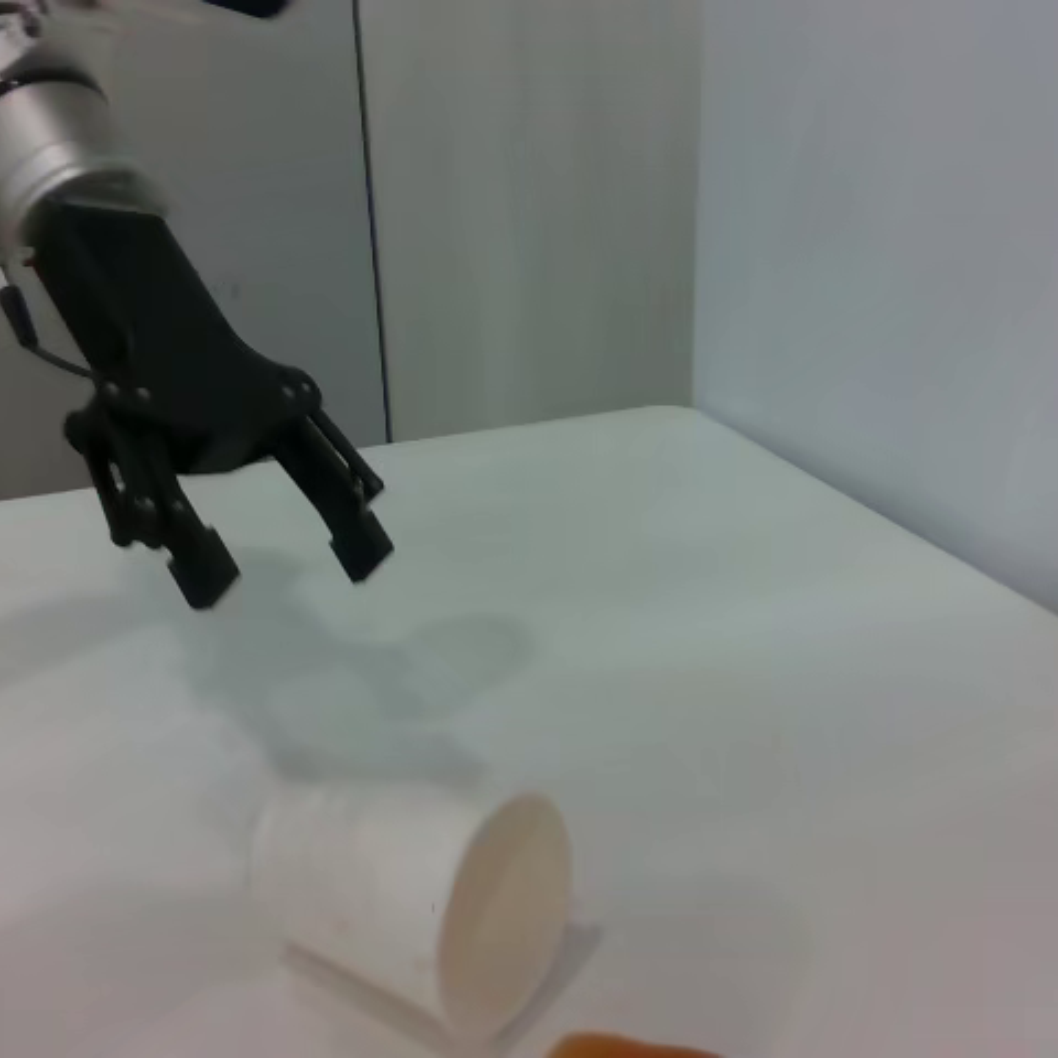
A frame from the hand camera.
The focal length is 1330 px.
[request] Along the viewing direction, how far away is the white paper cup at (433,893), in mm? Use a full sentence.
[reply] The camera sees the white paper cup at (433,893) at a depth of 418 mm.
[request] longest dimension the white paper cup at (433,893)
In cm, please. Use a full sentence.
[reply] In the real world, the longest dimension of the white paper cup at (433,893) is about 10.4 cm.
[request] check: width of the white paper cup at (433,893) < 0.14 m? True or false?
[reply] true
